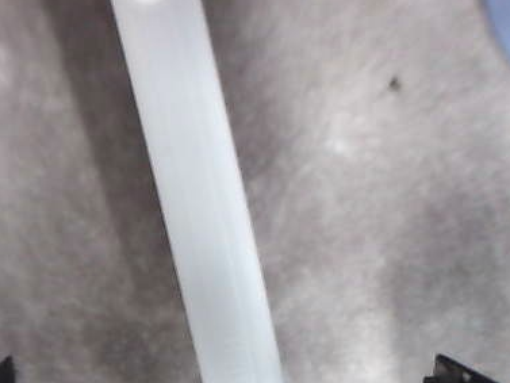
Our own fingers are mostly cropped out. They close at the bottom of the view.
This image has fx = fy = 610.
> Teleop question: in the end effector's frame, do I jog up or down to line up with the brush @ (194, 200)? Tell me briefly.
Shift up.
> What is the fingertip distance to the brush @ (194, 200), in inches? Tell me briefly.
I estimate 1.5 inches.
